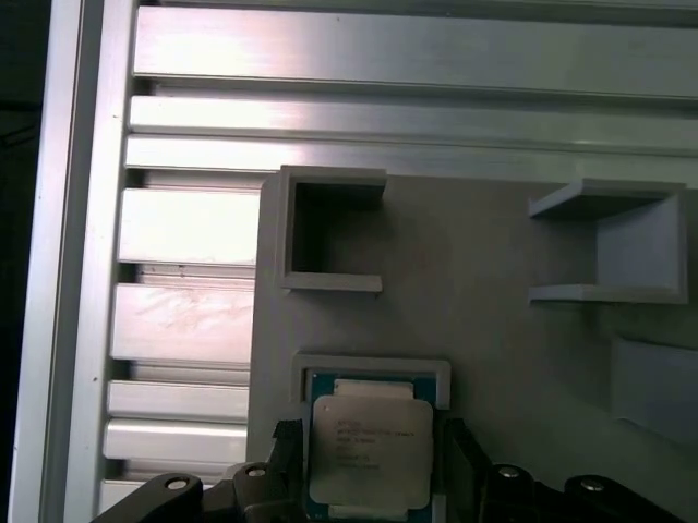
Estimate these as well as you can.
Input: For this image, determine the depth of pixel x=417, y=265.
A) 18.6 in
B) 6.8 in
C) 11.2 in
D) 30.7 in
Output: B
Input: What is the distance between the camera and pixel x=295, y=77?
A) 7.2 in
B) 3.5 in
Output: A
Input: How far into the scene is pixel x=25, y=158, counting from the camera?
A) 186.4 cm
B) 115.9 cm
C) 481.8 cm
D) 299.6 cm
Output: B
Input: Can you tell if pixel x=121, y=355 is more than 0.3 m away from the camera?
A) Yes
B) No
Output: B
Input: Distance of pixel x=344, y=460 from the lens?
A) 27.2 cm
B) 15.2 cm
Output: B
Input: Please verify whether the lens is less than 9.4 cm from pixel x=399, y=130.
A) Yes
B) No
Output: B
